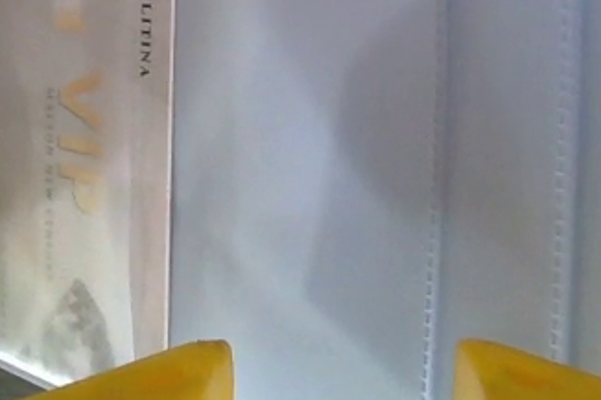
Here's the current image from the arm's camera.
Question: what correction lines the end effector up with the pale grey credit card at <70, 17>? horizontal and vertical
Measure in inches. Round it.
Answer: left 2, up 1

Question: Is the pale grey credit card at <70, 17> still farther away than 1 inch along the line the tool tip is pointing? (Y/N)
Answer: Y

